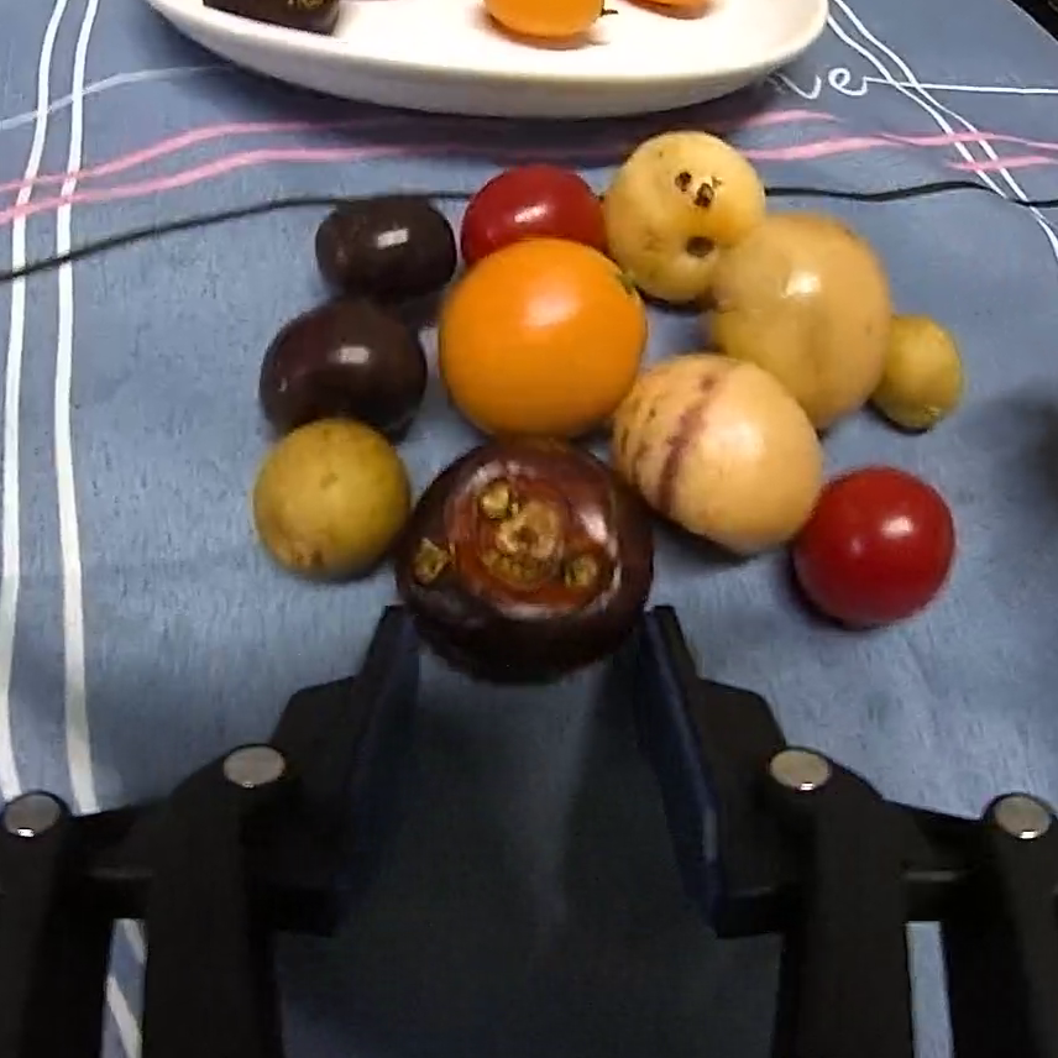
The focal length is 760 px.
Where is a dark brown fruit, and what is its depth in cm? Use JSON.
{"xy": [344, 357], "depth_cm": 13.1}
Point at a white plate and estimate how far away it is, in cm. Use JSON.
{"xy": [454, 78], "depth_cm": 16.1}
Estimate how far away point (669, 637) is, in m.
0.106
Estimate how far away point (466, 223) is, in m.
0.154
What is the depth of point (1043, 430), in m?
0.172
